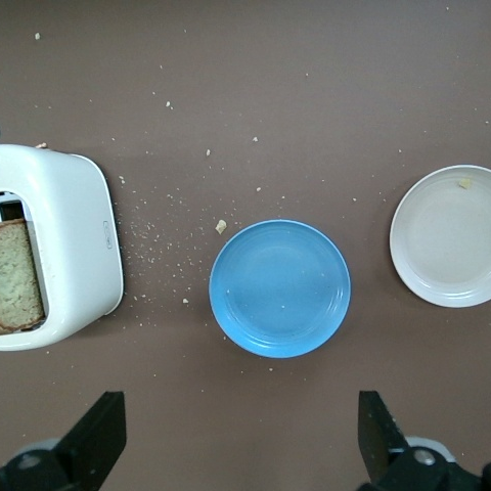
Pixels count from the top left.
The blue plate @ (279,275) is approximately 20cm in width.
